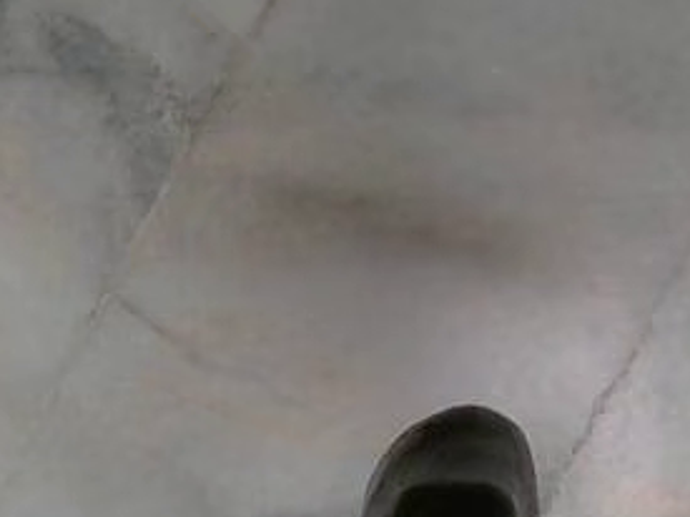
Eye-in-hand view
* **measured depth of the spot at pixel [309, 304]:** 66.1 cm
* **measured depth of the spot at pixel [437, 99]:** 66.6 cm
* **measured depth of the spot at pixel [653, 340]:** 61.8 cm
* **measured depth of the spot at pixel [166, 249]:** 68.4 cm
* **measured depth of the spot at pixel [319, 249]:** 66.5 cm
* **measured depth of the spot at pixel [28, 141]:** 71.4 cm
